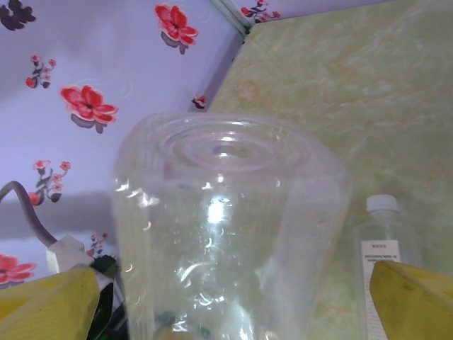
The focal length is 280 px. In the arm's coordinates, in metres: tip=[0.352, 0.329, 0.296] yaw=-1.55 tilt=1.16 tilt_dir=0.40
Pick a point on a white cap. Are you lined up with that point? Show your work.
White cap: at (378, 202)
Where the gripper would land, going straight down: (421, 323)
Error right in the picture ~ 0.007 m, ignoring height (the point only appears left of the landing spot because of the viewpoint)
Error up in the picture ~ 0.114 m
Picture right, in the arm's axes = (cos(yaw), sin(yaw)) = (cos(-1.55), sin(-1.55)) = (0.021, -1.000)
Picture up, in the arm's axes = (-sin(yaw), cos(yaw)) = (1.000, 0.021)
Move = error right * picture right + error up * picture up = 0.007 * (0.021, -1.000) + 0.114 * (1.000, 0.021) = (0.114, -0.005) m
Goal = tip + move = (0.352, 0.329) + (0.114, -0.005) = (0.466, 0.324) m
Length of the move = sqrt(0.114**2 + (-0.005)**2) = 0.114 m
Lined up (within 0.02 m)? 0.114 >= 0.02, so no
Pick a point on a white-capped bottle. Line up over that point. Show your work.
White-capped bottle: at (384, 239)
Where the gripper would land, going straight down: (421, 323)
Error right in the picture ~ 0.004 m
Error up in the picture ~ 0.069 m
Picture right, in the arm's axes = (cos(yaw), sin(yaw)) = (cos(-1.55), sin(-1.55)) = (0.021, -1.000)
Picture up, in the arm's axes = (-sin(yaw), cos(yaw)) = (1.000, 0.021)
Move = error right * picture right + error up * picture up = 0.004 * (0.021, -1.000) + 0.069 * (1.000, 0.021) = (0.069, -0.003) m
Goal = tip + move = (0.352, 0.329) + (0.069, -0.003) = (0.421, 0.326) m
Length of the move = sqrt(0.069**2 + (-0.003)**2) = 0.069 m
Lined up before moving (within 0.02 m)? 0.069 >= 0.02, so no
